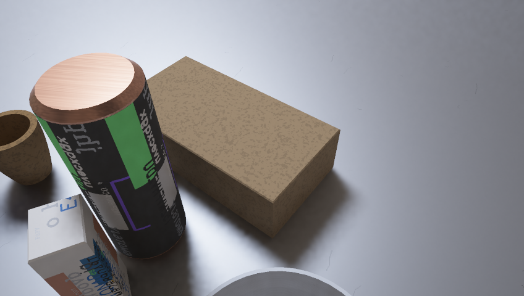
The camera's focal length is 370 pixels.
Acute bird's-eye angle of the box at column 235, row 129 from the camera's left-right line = 38°
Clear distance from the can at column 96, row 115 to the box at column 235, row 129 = 21 mm
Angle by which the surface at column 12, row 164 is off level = 82°
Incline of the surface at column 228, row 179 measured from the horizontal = 90°
